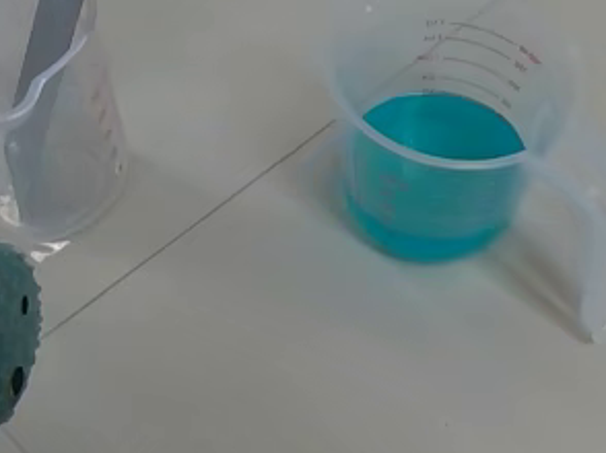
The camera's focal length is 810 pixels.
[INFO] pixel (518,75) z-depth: 331 mm
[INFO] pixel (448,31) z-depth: 338 mm
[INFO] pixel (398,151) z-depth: 283 mm
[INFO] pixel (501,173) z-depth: 290 mm
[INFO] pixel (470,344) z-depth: 334 mm
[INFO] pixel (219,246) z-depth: 367 mm
